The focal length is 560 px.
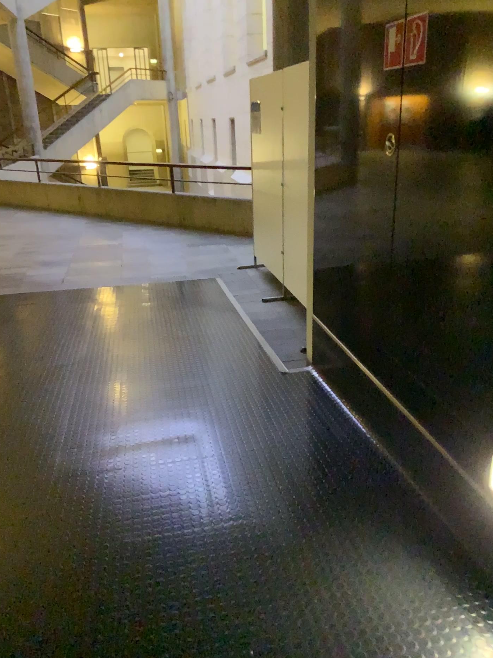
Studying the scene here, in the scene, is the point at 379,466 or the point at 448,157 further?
the point at 379,466

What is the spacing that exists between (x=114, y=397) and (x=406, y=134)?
6.48 ft

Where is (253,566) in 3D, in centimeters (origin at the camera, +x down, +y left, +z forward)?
(74, -2, 176)

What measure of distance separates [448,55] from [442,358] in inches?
36.4

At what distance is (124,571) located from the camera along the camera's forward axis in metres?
1.77

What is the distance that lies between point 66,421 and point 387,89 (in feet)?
6.81

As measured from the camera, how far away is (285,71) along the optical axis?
13.9 ft

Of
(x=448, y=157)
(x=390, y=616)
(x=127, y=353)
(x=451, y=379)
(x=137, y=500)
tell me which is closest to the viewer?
(x=390, y=616)

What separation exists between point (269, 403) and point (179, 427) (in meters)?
0.50

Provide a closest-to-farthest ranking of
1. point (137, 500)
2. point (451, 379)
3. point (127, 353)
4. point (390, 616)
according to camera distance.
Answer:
point (390, 616), point (451, 379), point (137, 500), point (127, 353)

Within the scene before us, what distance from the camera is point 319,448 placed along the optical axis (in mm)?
2428

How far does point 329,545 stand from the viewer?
1831 mm

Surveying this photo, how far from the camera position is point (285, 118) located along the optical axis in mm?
4265

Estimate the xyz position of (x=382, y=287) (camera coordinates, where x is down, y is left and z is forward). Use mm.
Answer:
(-168, -546, 2237)

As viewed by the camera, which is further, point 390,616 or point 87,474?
point 87,474

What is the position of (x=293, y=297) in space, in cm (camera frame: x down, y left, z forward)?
(-27, -41, 491)

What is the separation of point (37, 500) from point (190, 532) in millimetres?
656

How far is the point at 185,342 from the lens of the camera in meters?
3.85

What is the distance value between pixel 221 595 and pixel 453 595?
0.67 meters

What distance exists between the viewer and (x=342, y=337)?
2807 millimetres

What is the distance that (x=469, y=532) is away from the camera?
70.0 inches

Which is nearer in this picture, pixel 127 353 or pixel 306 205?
pixel 127 353

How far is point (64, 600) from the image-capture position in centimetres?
166
